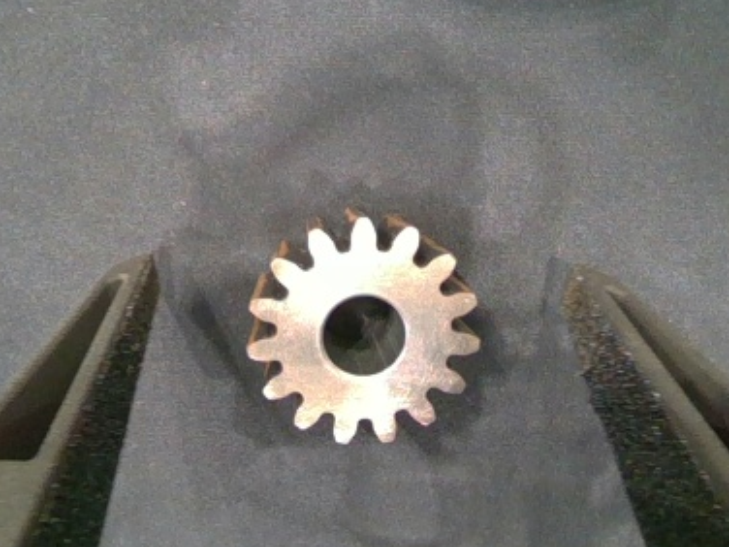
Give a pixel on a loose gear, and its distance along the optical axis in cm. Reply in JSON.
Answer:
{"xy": [363, 330], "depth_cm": 12.8}

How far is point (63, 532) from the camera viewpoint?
2.75 inches

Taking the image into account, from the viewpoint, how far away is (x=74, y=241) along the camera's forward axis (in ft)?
0.418

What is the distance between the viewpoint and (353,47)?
0.415ft

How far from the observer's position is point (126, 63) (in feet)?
0.400

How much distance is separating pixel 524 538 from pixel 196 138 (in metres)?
0.120

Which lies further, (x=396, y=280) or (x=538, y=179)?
(x=538, y=179)

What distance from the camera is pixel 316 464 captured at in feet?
0.470

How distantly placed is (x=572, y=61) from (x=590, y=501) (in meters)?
0.100

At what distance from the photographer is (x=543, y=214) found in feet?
0.450

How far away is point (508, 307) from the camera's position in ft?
0.461

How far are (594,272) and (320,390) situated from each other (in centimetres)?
5.7

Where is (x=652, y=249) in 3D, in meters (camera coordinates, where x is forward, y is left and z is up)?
(0.141, -0.061, 0.005)

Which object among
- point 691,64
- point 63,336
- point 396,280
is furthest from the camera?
point 691,64

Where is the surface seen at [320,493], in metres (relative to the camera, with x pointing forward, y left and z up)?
(0.145, 0.010, -0.052)

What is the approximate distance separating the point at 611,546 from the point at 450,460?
47mm

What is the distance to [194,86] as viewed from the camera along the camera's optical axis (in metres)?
0.124
